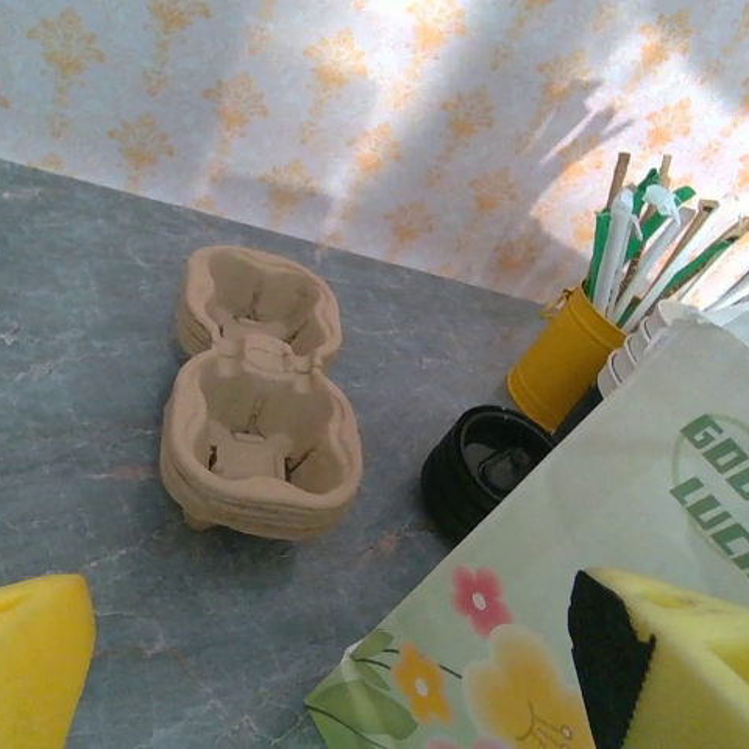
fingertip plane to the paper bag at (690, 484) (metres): 0.048
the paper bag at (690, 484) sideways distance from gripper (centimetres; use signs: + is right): +8.4
